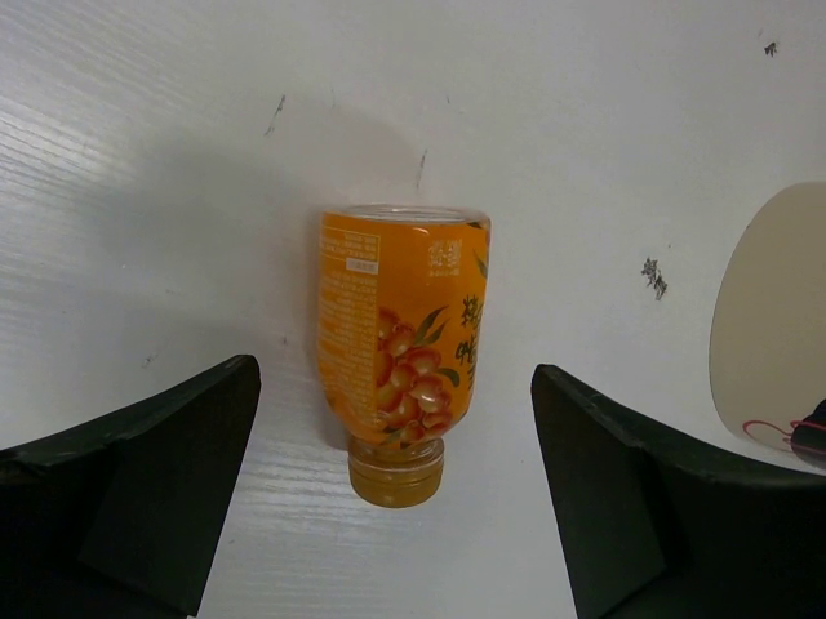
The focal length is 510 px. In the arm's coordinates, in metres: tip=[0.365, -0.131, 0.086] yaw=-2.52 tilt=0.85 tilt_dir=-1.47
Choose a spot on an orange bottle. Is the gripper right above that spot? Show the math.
Orange bottle: at (402, 342)
Where the gripper would land: (357, 351)
Offset right in the picture ≈ 0.013 m
Offset up in the picture ≈ 0.004 m
Picture right, in the arm's axes = (cos(yaw), sin(yaw)) = (cos(-2.52), sin(-2.52)) = (-0.813, -0.582)
Picture up, in the arm's axes = (-sin(yaw), cos(yaw)) = (0.582, -0.813)
Move = offset right * picture right + offset up * picture up = 0.013 * (-0.813, -0.582) + 0.004 * (0.582, -0.813) = (-0.008, -0.011) m
New position = tip + move = (0.365, -0.131) + (-0.008, -0.011) = (0.357, -0.142) m
Length of the move = sqrt((-0.008)^2 + (-0.011)^2) = 0.014 m
Lined up (within 0.02 m)? 0.014 < 0.02, so yes
